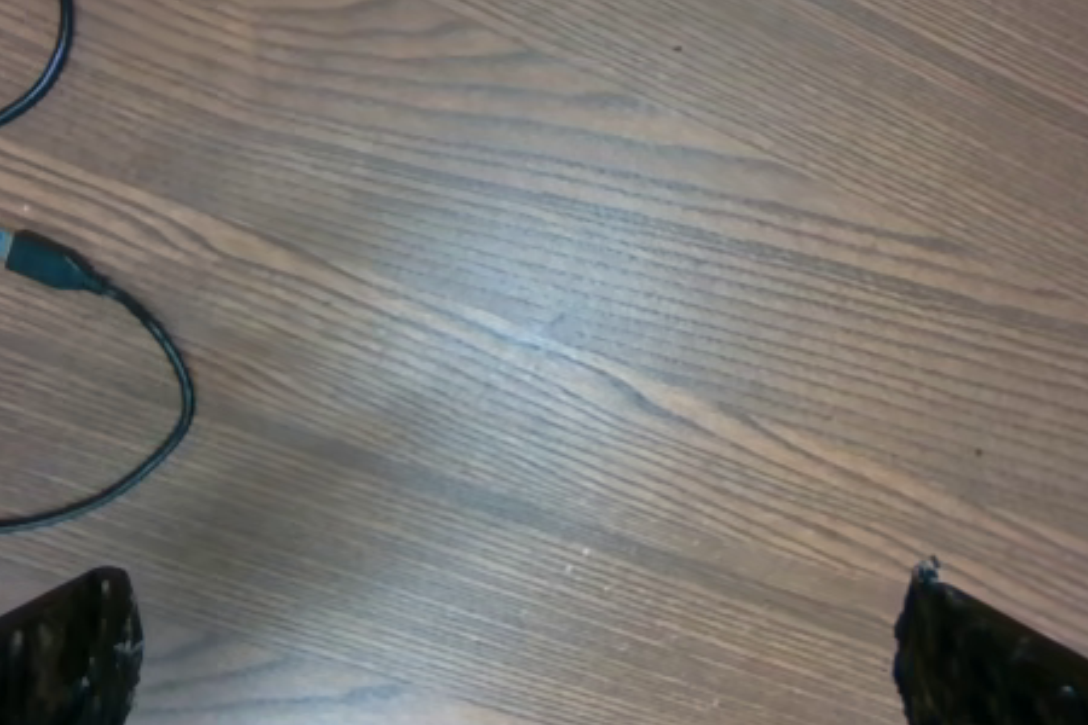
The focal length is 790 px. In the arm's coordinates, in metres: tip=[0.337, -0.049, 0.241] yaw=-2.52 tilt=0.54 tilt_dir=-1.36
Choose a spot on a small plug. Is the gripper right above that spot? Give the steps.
Small plug: pixel (35, 254)
Where the gripper would land: (390, 438)
Offset right in the picture ≈ -0.137 m
Offset up in the picture ≈ 0.073 m
Picture right, in the arm's axes = (cos(yaw), sin(yaw)) = (cos(-2.52), sin(-2.52)) = (-0.813, -0.582)
Picture up, in the arm's axes = (-sin(yaw), cos(yaw)) = (0.582, -0.813)
Move = offset right × picture right + offset up × picture up = -0.137 × (-0.813, -0.582) + 0.073 × (0.582, -0.813) = (0.154, 0.020) m
Target = tip + move = (0.337, -0.049) + (0.154, 0.020) = (0.491, -0.029) m
Distance to move = √(0.154² + 0.020²) = 0.155 m
Lined up (within 0.02 m)? 0.155 ≥ 0.02, so no
